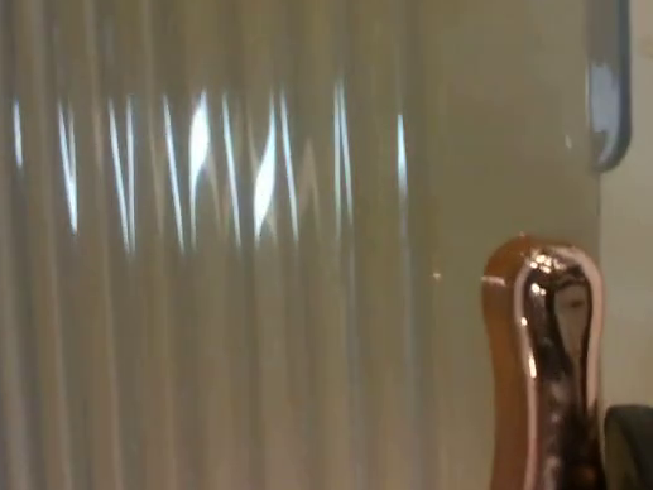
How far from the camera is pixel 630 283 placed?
30.2 centimetres

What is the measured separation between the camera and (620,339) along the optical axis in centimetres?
30.7

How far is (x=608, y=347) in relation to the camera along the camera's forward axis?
0.311 m

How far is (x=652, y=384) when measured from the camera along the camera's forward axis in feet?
0.986

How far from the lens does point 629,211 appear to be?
0.984 ft

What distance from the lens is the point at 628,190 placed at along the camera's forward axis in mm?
300

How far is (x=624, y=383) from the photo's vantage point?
0.308 meters
